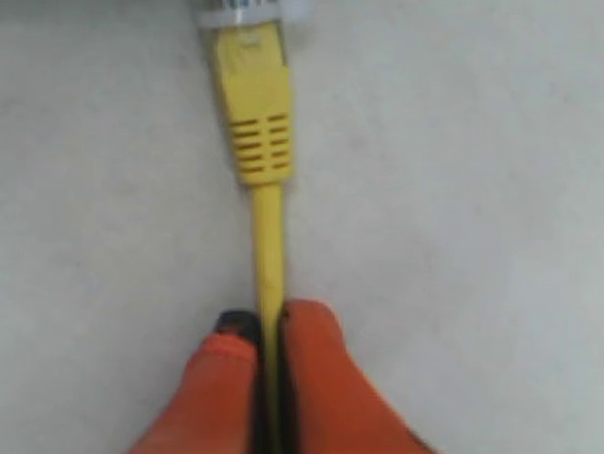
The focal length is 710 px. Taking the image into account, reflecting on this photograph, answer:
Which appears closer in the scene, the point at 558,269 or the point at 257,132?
the point at 257,132

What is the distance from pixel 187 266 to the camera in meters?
0.13

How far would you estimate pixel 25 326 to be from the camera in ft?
0.40

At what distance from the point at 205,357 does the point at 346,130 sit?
51 millimetres

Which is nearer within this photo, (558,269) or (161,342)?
(161,342)

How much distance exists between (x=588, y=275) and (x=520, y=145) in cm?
3.3

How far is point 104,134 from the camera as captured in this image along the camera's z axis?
0.12 m

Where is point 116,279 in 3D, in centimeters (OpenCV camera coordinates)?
(-3.3, 0.9, 12.5)

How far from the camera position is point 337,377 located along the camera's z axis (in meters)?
0.09

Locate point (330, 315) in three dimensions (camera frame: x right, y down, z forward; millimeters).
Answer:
(5, 15, 121)

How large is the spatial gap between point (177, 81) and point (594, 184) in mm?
87

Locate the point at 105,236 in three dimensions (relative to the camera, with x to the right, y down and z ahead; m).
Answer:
(-0.034, 0.002, 0.122)

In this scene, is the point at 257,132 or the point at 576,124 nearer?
the point at 257,132

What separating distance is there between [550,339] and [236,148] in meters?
0.08

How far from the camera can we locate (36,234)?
11.9 cm

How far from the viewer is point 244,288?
13.2 cm

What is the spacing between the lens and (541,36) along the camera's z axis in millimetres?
137

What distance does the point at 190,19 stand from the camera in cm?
11.7

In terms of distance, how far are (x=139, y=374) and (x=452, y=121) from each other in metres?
0.07

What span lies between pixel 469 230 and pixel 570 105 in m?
0.03

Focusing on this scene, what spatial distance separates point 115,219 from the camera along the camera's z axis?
0.12m
